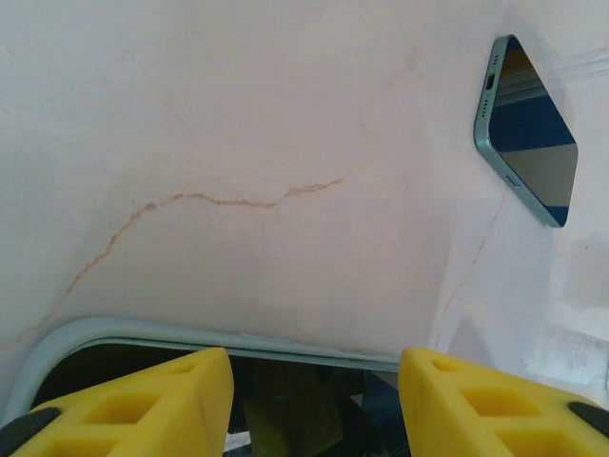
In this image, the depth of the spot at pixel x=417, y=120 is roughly 17 centimetres.
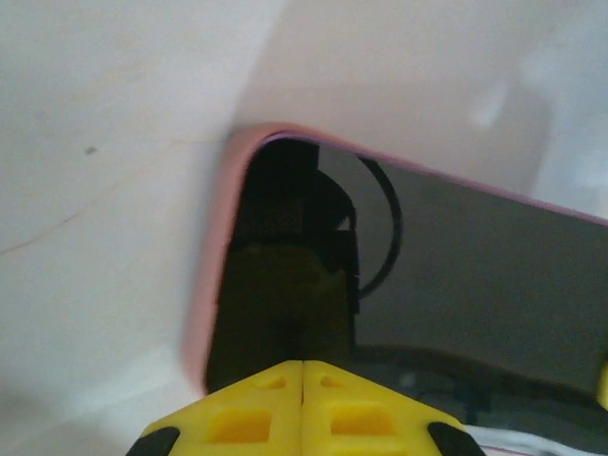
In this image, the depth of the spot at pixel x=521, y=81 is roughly 17 centimetres.
